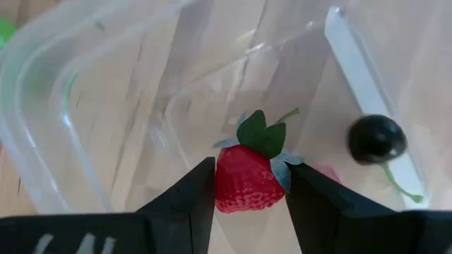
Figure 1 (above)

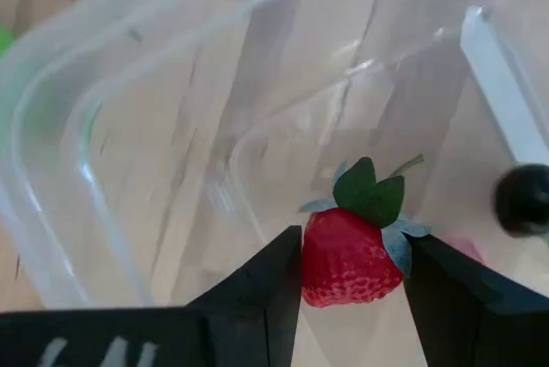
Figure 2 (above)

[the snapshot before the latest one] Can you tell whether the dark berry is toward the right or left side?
right
